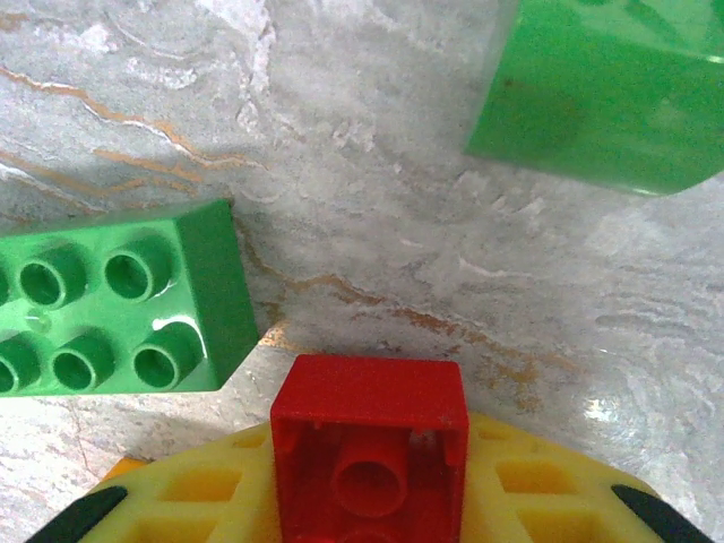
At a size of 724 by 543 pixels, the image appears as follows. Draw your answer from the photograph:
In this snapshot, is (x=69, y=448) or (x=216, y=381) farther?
(x=69, y=448)

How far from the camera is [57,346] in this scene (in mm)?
80

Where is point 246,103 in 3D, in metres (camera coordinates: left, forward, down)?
(0.021, 0.080, -0.031)

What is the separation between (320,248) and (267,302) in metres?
0.02

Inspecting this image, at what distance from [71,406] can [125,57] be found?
84mm

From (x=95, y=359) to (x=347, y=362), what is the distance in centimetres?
4.4

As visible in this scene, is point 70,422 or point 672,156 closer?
point 672,156

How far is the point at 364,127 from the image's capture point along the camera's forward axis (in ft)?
0.26

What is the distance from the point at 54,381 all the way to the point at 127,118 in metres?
0.05

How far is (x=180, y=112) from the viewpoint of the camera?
0.08 metres

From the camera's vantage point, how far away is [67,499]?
120 millimetres

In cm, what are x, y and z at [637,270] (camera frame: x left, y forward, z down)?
(-4.9, 7.9, 0.0)

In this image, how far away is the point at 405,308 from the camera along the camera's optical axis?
0.288 ft

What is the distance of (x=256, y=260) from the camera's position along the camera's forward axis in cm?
9.0

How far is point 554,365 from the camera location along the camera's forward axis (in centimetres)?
8.7

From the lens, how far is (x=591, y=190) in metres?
0.08

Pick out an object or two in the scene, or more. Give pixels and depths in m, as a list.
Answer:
- red brick (368, 453): 0.071 m
- studded green brick (113, 300): 0.075 m

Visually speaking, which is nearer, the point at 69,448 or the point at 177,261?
the point at 177,261
